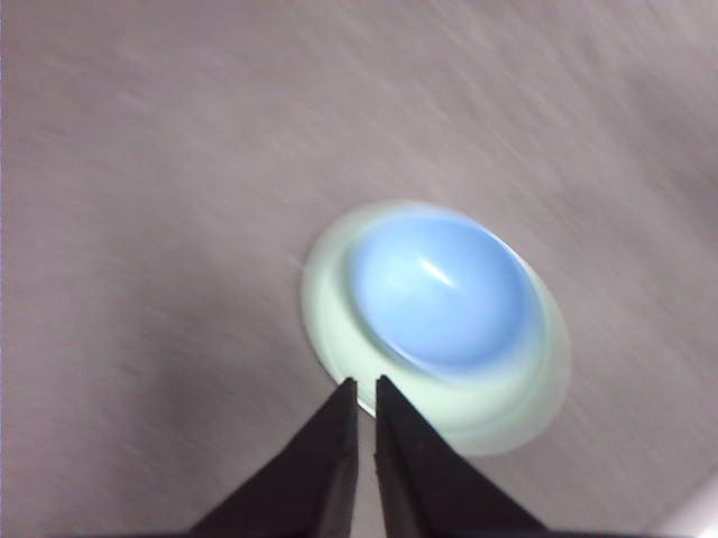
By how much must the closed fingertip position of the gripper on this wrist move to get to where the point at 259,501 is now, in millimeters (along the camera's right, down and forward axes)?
(-16, 4, -50)

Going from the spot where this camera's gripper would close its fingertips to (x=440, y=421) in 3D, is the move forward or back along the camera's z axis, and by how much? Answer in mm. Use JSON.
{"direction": "forward", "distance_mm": 256}

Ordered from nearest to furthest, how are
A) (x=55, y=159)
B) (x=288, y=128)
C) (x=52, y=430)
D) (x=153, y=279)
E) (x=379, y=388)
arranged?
1. (x=379, y=388)
2. (x=52, y=430)
3. (x=153, y=279)
4. (x=55, y=159)
5. (x=288, y=128)

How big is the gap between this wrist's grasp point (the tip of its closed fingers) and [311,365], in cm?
27.2

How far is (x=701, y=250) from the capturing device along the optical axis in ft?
1.69

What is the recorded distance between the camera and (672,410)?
415 millimetres

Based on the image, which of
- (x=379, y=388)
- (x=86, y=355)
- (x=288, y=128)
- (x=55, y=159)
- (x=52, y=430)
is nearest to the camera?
(x=379, y=388)

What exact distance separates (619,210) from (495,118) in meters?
0.17

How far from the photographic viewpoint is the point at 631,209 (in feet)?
1.74

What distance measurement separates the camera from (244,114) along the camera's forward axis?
0.52m

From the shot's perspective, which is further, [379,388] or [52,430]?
[52,430]

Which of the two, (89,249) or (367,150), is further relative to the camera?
(367,150)

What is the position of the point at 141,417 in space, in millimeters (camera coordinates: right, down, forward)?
(-153, 101, 348)

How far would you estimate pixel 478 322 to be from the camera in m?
0.41

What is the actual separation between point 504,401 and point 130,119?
0.42m

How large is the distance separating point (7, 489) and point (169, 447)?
0.317 feet

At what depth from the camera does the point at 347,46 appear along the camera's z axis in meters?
0.60

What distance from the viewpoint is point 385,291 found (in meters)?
0.42

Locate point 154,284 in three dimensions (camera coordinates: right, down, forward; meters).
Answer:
(-0.168, 0.011, 0.402)

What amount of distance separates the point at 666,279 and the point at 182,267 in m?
0.44

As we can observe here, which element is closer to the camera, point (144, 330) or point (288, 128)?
point (144, 330)

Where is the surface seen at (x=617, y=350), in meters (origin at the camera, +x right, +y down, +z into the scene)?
(0.213, 0.069, 0.437)

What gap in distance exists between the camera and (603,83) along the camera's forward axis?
0.64 m

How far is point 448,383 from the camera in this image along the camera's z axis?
1.272ft

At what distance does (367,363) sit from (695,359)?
0.950 feet

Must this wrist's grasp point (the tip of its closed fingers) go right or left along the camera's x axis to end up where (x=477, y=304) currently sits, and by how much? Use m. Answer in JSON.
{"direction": "right", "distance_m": 0.091}

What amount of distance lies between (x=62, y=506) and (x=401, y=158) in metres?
0.40
